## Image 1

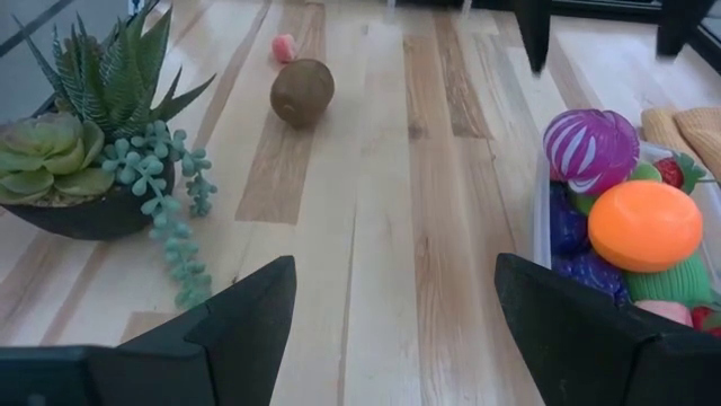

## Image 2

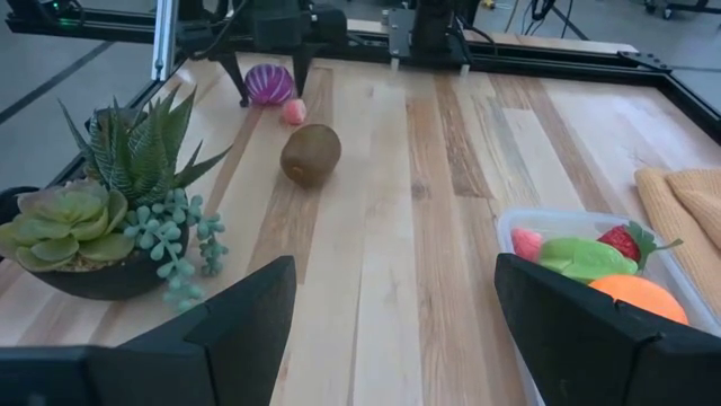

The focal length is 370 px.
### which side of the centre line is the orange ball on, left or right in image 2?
right

